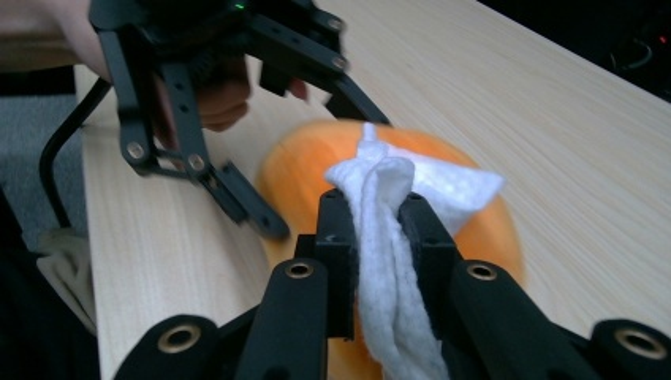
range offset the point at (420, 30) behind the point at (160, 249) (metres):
0.267
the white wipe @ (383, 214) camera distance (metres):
0.090
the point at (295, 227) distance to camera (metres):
0.122
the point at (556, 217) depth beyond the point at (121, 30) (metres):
0.126
